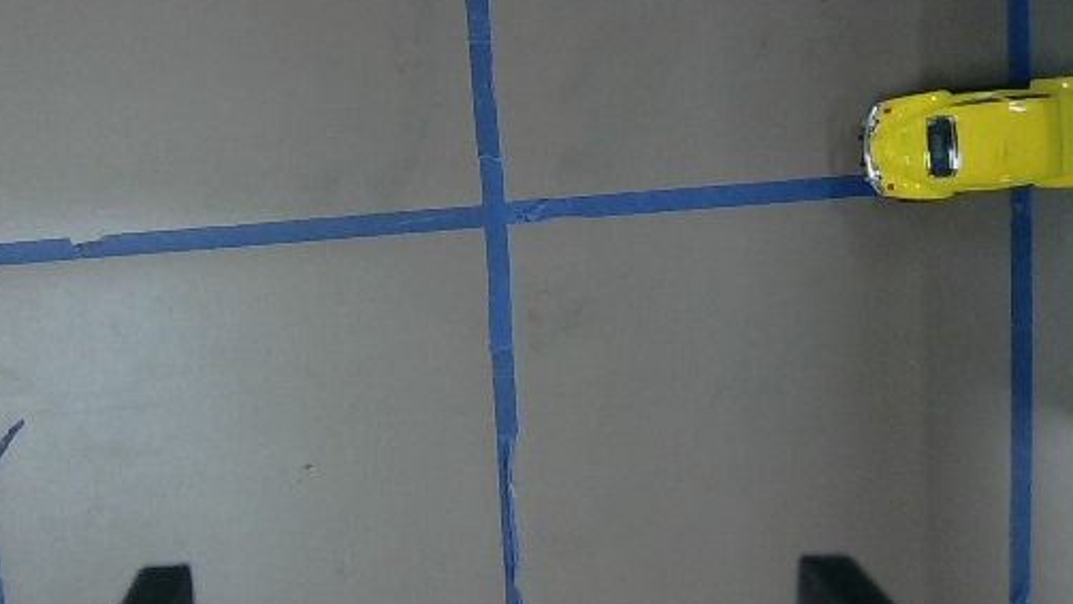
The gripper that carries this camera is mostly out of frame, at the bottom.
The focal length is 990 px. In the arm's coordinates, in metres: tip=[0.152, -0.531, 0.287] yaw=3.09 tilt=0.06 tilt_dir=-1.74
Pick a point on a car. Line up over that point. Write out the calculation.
Car: pixel (939, 144)
Going straight down, the gripper lands at: (440, 319)
Offset right in the picture ≈ 0.211 m
Offset up in the picture ≈ 0.074 m
Picture right, in the arm's axes = (cos(yaw), sin(yaw)) = (cos(3.09), sin(3.09)) = (-0.999, 0.052)
Picture up, in the arm's axes = (-sin(yaw), cos(yaw)) = (-0.052, -0.999)
Move = offset right × picture right + offset up × picture up = 0.211 × (-0.999, 0.052) + 0.074 × (-0.052, -0.999) = (-0.215, -0.063) m
Target = tip + move = (0.152, -0.531) + (-0.215, -0.063) = (-0.063, -0.594) m
Length of the move = √((-0.215)² + (-0.063)²) = 0.224 m
Lined up before the move (within 0.02 m)? 0.224 ≥ 0.02, so no
